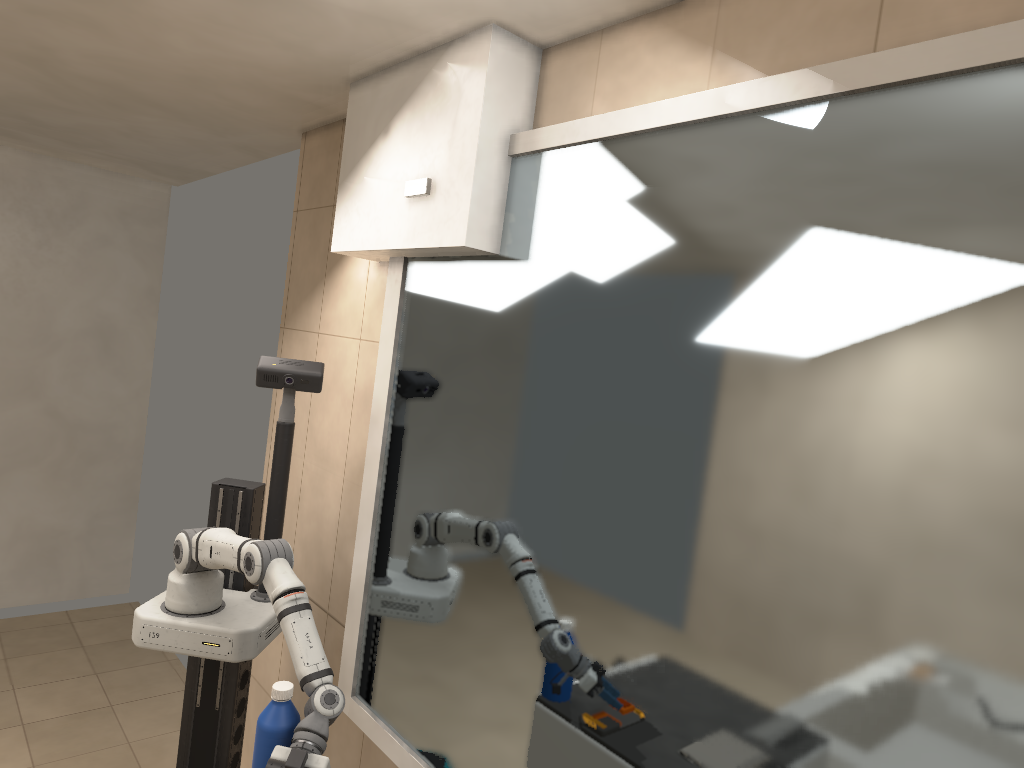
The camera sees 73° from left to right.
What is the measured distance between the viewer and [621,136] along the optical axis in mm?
1387

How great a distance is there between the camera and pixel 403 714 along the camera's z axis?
1825 mm

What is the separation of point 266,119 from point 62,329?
7.533 ft

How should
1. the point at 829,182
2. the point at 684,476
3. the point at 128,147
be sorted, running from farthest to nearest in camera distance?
the point at 128,147, the point at 684,476, the point at 829,182

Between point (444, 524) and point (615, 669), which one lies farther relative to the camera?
point (444, 524)

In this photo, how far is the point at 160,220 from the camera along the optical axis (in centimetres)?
424.3

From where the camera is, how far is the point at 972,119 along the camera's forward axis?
36.55 inches

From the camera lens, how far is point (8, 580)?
396.0 centimetres

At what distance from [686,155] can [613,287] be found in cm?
27.7

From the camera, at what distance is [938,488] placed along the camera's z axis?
930 mm

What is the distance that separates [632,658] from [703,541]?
0.277 metres

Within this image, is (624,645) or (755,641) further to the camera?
(624,645)

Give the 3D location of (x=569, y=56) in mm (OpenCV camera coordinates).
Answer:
(131, -749, 1592)

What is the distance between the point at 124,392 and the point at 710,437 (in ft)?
13.316

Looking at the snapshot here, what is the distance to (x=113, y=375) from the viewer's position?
4.179 metres

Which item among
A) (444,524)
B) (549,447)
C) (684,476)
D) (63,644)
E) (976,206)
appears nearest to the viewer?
(976,206)

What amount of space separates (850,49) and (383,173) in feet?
3.856

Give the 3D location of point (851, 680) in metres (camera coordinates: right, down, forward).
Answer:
(0.486, 0.424, 0.997)

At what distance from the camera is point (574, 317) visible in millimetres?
1454

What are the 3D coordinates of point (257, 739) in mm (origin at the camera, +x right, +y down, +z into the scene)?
(-513, 716, 1402)

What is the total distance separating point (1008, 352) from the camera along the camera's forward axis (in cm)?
88.1

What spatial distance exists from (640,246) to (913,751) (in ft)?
2.968

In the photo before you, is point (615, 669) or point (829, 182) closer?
point (829, 182)
